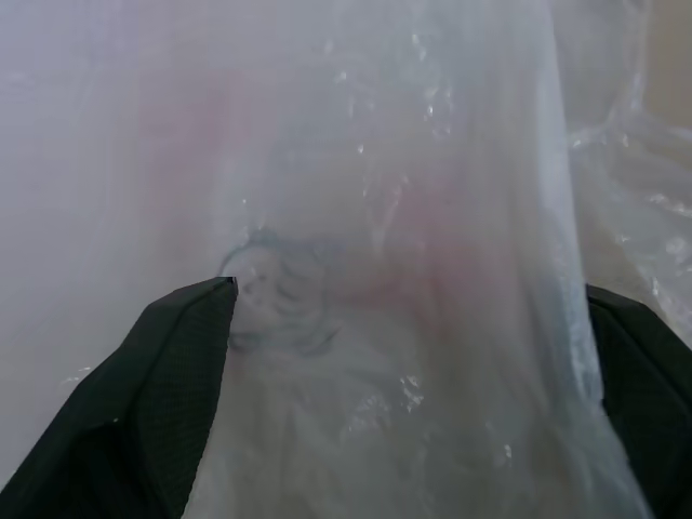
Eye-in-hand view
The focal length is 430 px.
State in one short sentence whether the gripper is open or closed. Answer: The gripper is open.
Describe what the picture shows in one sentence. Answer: A close-up shows cloudy, translucent plastic with blurry reddish patches and a faint dark line drawing showing through, with two dark gripper fingers at the lower left and right.
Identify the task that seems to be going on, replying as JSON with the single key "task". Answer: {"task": "handling something made of translucent plastic"}
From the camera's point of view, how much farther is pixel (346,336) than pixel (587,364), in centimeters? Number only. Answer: 2.7
